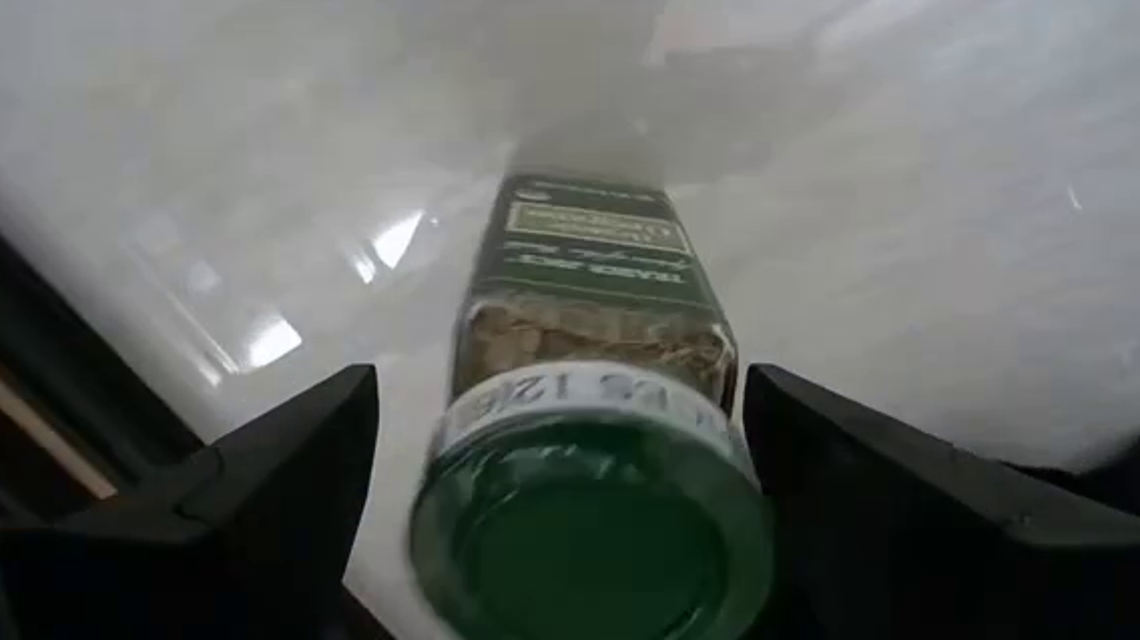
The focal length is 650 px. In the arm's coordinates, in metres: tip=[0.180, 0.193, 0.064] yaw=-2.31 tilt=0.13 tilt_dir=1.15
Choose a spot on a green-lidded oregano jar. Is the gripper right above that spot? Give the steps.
Green-lidded oregano jar: at (591, 522)
Spot straight below the gripper: (568, 397)
Offset right in the image ≈ 0.003 m
Offset up in the image ≈ 0.011 m, after correcting for the viewing angle (in raw pixels, the point is below the landing spot)
Image right, in the arm's axes = (cos(yaw), sin(yaw)) = (cos(-2.31), sin(-2.31)) = (-0.674, -0.739)
Image up, in the arm's axes = (-sin(yaw), cos(yaw)) = (0.739, -0.674)
Move = offset right × image right + offset up × image up = 0.003 × (-0.674, -0.739) + 0.011 × (0.739, -0.674) = (0.006, -0.010) m
Goal = tip + move = (0.180, 0.193) + (0.006, -0.010) = (0.186, 0.183) m
Distance to move = √(0.006² + (-0.010)²) = 0.012 m
Lined up (within 0.02 m)? 0.012 < 0.02, so yes
